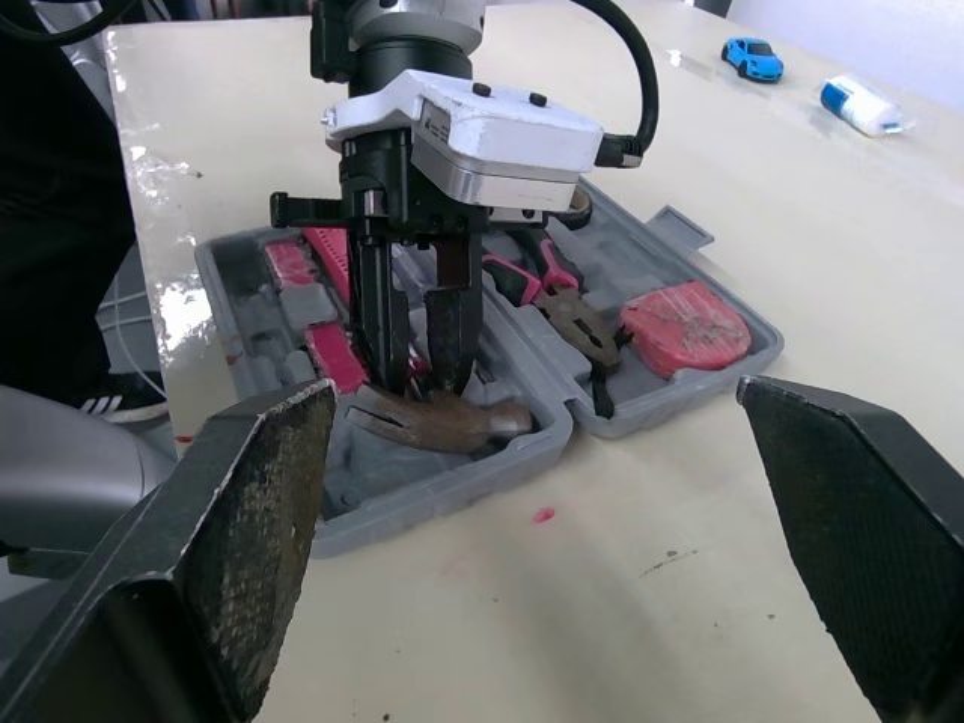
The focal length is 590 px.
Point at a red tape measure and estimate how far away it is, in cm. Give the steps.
Location: (684, 324)
Edge pixels: (630, 344), (740, 316)
Apparent size = sqrt((740 - 630)^2 + (344 - 316)^2) = 114 px
Actual size: about 5.9 cm
Depth = focal length * actual size / apparent size = 590 * 5.9 / 114 = 30.5 cm
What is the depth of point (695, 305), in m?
0.297
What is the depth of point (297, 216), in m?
0.214
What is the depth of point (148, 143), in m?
0.436
